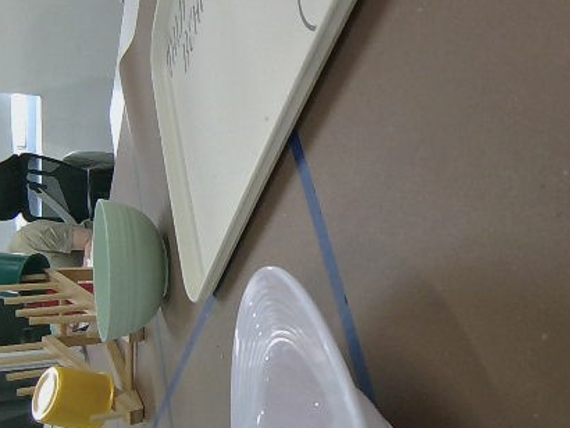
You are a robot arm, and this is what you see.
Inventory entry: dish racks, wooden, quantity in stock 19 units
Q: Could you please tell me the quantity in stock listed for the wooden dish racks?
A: 19 units
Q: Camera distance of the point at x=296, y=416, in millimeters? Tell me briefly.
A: Roughly 274 mm from the viewpoint.
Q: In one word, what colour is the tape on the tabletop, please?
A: Blue
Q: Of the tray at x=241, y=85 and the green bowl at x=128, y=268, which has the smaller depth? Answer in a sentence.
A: That would be the tray.
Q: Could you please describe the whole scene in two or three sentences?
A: The view is turned on its side and shows a brown tabletop marked with strips of tape, with a cream tray and a pale, ridged dish near the camera. A wooden rack holding a mug and a pale green bowl sit further back. A black office chair and part of a person can be seen in the background.
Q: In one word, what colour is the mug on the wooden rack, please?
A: Yellow
